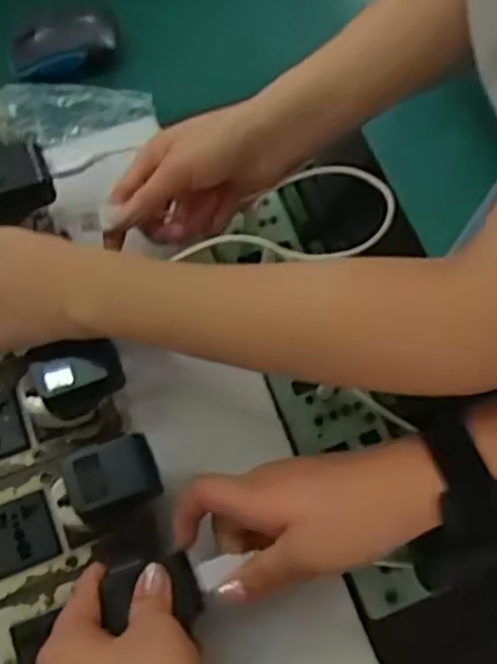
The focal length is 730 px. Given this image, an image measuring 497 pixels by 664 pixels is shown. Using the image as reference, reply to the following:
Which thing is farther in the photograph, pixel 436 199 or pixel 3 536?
pixel 436 199

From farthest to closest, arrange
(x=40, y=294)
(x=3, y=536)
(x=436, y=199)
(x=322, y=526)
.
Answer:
(x=436, y=199) > (x=3, y=536) > (x=40, y=294) > (x=322, y=526)

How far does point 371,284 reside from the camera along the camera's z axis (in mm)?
324

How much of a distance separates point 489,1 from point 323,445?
26.9 centimetres

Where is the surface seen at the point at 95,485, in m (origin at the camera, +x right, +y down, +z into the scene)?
(-0.083, 0.084, 0.397)

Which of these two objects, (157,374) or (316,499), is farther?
(157,374)

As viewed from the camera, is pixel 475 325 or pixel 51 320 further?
pixel 51 320

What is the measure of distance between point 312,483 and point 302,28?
0.908 metres

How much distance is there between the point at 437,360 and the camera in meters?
0.317

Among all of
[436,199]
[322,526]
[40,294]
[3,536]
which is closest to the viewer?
[322,526]

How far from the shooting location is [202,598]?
378 mm

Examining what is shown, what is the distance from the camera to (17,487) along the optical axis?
0.448 metres

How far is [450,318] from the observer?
307 mm

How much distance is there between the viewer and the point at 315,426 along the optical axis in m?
0.469

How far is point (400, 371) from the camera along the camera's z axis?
0.325 m

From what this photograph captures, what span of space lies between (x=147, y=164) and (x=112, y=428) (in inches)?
6.65

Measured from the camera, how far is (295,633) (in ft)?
1.350

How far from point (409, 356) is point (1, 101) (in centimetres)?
42.7

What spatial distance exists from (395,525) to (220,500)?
3.55 inches

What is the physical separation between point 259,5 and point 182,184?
72.4 cm

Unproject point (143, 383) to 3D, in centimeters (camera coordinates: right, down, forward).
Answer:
(-6.6, 3.3, 46.2)

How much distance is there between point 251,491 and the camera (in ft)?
1.194

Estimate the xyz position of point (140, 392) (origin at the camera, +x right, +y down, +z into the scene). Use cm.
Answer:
(-6.8, 3.9, 46.2)
